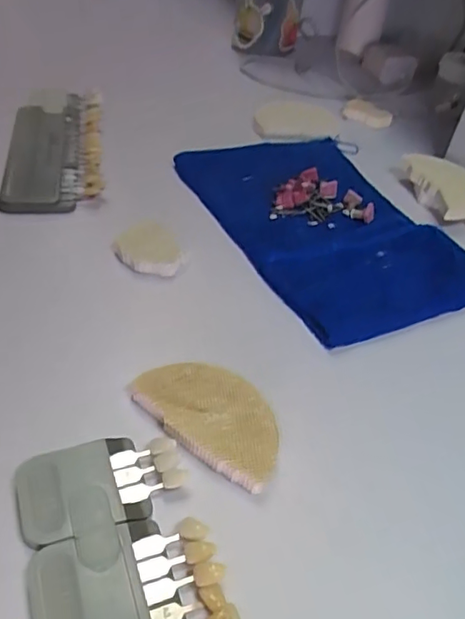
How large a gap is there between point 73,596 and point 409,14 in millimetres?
691

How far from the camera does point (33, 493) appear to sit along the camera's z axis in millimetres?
214

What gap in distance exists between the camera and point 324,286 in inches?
13.02

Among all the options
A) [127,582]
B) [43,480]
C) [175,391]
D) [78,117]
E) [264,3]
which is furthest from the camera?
[264,3]

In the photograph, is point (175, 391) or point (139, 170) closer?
point (175, 391)

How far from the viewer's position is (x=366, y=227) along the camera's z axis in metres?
0.385

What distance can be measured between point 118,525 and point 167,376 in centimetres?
7.3

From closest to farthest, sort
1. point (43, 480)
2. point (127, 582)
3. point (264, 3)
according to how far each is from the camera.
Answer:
point (127, 582), point (43, 480), point (264, 3)

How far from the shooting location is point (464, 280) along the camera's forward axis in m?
0.346

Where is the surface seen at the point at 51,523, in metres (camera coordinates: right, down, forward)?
(-0.069, 0.082, 0.205)

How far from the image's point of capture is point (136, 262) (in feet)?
1.079

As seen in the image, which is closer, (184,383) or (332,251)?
(184,383)

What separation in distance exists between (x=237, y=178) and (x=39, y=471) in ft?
0.884

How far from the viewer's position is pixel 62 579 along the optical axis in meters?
0.193

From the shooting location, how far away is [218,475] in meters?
0.237

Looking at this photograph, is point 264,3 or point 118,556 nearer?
point 118,556

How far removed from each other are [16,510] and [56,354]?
16.24 inches

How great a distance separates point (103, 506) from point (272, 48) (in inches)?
22.76

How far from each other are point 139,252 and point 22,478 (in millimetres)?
154

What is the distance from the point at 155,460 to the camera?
0.760ft

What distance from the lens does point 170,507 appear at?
22.5cm

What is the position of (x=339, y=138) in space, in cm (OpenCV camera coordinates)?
(9.6, -15.4, 49.3)

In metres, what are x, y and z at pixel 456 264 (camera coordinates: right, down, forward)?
(0.145, -0.029, 0.357)
